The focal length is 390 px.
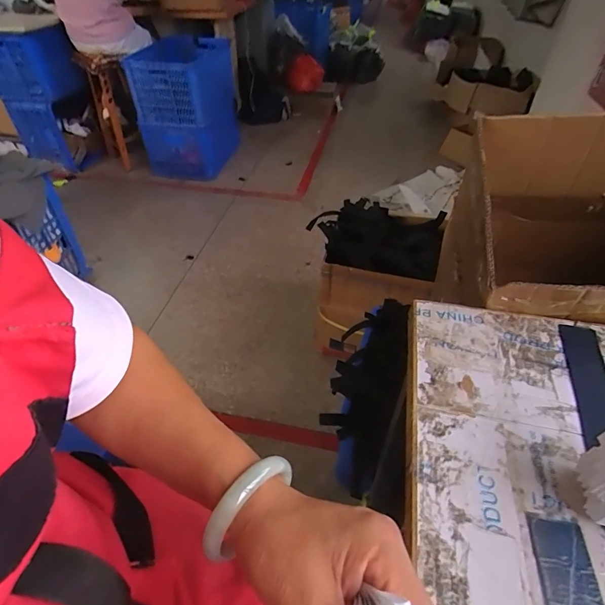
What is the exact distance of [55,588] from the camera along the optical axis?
0.189m

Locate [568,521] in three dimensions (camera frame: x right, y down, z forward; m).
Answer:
(0.212, 0.175, 0.310)

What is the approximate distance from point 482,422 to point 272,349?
105.4 centimetres

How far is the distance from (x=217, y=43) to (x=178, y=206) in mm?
1113

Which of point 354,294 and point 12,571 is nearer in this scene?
point 12,571

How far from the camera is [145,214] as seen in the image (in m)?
2.086

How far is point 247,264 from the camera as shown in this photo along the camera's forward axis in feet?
5.495

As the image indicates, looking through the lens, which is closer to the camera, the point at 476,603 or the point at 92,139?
the point at 476,603

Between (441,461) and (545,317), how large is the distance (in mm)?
245

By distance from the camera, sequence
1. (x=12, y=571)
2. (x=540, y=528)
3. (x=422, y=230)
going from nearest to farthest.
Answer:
(x=12, y=571), (x=540, y=528), (x=422, y=230)

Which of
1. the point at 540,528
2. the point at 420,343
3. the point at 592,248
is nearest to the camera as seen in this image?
the point at 540,528

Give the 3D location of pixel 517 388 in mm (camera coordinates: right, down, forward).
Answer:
(221, 89, 400)

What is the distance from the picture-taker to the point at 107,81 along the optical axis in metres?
2.169

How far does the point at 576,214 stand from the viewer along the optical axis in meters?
0.761

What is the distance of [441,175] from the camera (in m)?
2.272

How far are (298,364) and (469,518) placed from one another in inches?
40.85

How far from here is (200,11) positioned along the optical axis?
2245 mm

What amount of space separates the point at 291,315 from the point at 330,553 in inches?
50.49

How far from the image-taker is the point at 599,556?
29.2cm

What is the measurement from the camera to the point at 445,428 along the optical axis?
0.368 meters

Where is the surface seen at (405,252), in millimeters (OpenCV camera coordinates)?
(289, -140, 1093)

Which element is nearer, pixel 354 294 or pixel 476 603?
pixel 476 603

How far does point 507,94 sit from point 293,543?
9.503ft
